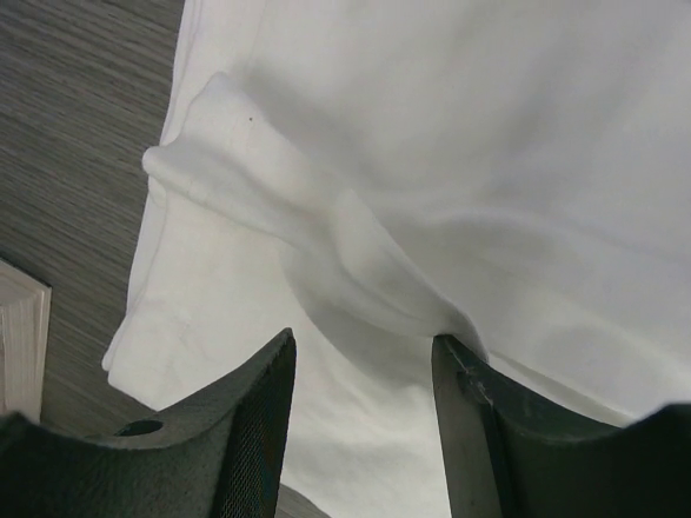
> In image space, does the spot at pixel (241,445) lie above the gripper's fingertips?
No.
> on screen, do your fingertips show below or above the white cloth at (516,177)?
The fingertips appear below the white cloth at (516,177) in the image.
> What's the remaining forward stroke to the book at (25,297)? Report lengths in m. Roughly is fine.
The book at (25,297) is 0.04 m ahead.
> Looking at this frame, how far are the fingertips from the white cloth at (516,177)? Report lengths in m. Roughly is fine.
0.07 m, roughly.
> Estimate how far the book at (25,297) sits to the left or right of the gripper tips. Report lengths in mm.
Roughly 152 mm left.
